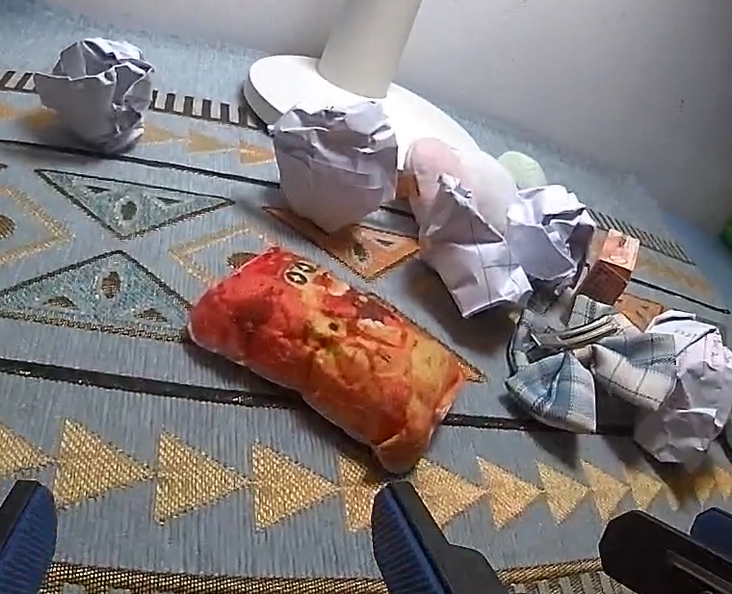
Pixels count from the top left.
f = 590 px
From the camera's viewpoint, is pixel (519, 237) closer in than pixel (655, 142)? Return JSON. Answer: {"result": true}
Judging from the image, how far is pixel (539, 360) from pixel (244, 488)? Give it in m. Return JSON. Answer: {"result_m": 0.135}
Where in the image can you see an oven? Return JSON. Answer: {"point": null}
